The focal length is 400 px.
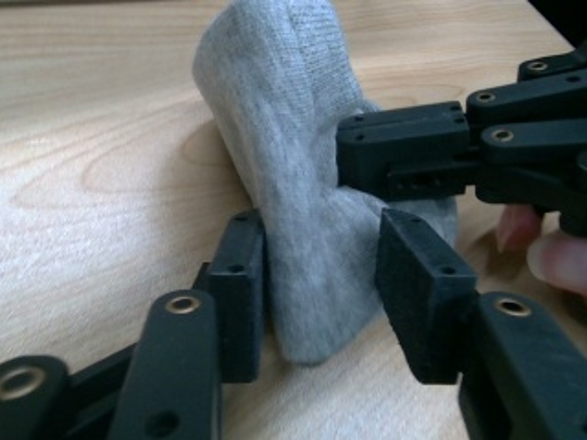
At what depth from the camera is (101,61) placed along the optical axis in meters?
0.124

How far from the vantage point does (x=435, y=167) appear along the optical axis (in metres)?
0.097

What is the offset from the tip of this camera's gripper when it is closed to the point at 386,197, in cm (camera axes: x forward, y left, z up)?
(-0.3, -1.8, 1.4)

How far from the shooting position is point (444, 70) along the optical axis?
0.228m

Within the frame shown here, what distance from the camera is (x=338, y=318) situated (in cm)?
10.0

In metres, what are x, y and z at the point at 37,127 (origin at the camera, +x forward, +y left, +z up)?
(0.104, 0.068, 0.025)

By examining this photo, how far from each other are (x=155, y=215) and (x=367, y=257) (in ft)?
0.187

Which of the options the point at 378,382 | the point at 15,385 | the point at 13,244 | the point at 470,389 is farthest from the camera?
the point at 378,382

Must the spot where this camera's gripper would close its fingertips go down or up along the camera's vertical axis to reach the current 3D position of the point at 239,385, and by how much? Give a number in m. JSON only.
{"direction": "down", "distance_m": 0.032}

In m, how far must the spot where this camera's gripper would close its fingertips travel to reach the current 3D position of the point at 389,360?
0.039

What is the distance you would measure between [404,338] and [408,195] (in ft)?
0.125

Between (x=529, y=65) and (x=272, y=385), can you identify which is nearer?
(x=272, y=385)

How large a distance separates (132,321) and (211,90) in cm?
5.6

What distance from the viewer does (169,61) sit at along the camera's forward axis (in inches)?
5.39

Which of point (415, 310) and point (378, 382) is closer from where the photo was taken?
point (415, 310)

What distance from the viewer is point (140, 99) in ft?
0.404

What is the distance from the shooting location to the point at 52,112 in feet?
0.354

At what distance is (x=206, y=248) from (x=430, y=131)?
6.5 centimetres

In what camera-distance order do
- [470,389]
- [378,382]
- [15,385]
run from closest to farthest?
[15,385] → [470,389] → [378,382]

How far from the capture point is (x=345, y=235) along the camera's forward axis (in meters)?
0.098

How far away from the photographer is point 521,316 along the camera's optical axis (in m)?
0.063

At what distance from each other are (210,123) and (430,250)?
85mm

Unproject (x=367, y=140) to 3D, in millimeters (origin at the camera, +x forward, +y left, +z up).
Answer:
(97, -18, 19)

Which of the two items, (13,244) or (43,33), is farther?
(43,33)

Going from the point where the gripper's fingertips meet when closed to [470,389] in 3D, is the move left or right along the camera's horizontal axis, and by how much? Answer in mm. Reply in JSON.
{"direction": "right", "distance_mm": 23}

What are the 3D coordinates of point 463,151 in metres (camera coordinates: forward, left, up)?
(0.105, -0.044, 0.018)

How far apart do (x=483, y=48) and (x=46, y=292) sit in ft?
0.956
